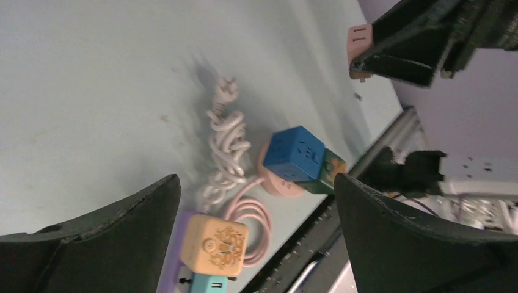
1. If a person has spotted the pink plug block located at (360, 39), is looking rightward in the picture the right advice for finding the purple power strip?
no
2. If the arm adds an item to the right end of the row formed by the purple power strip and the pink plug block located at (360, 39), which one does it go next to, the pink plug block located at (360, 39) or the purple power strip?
the pink plug block
